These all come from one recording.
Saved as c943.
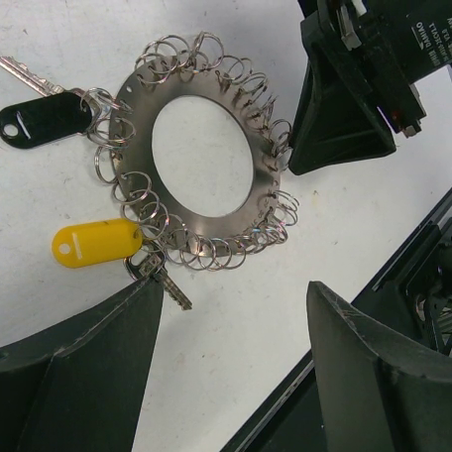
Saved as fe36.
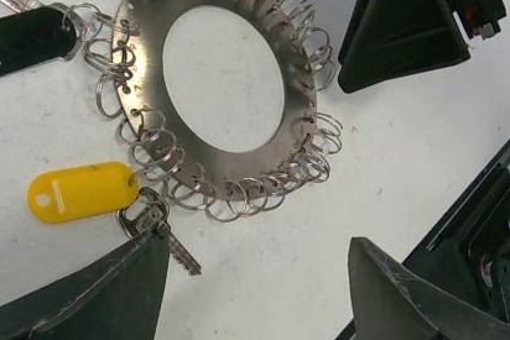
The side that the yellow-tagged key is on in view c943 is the left.
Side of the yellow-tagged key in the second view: left.
